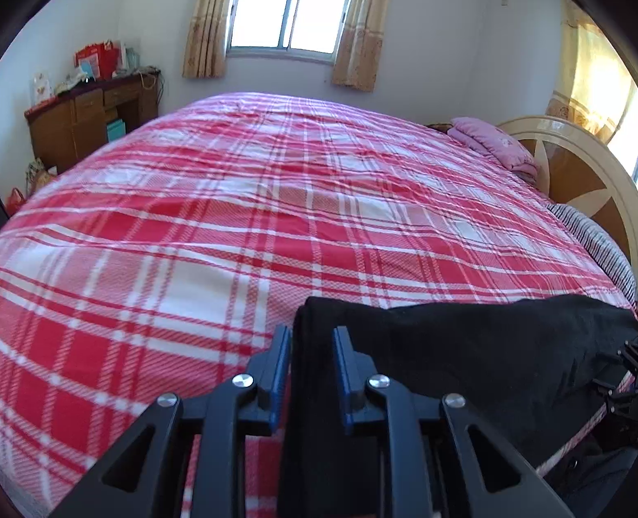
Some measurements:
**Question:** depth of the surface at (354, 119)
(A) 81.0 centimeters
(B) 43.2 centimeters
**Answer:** (A) 81.0 centimeters

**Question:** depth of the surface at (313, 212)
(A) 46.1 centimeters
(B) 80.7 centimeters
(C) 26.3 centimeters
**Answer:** (C) 26.3 centimeters

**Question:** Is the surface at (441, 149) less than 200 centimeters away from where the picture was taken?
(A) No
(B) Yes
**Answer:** (B) Yes

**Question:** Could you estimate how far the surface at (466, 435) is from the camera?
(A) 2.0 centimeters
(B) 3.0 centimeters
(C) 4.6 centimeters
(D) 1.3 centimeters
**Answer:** (C) 4.6 centimeters

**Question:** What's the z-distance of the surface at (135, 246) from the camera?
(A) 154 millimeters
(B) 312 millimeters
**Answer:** (A) 154 millimeters

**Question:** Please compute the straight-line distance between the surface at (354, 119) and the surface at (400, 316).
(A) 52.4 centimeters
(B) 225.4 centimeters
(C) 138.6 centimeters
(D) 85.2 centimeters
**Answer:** (D) 85.2 centimeters

